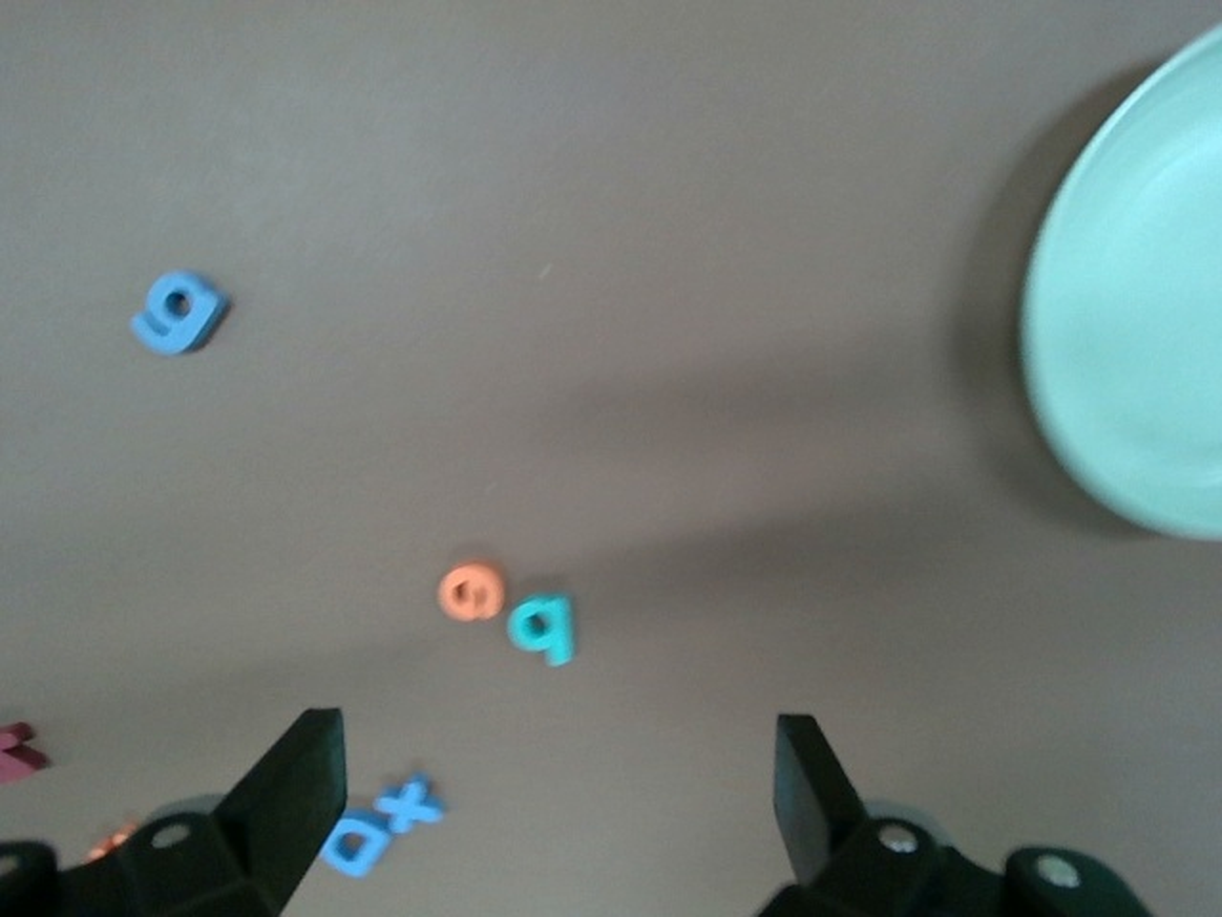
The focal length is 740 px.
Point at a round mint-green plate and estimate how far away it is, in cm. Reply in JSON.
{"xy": [1121, 304], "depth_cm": 29.2}
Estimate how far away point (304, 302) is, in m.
0.298
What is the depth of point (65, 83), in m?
0.277
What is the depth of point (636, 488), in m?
0.319
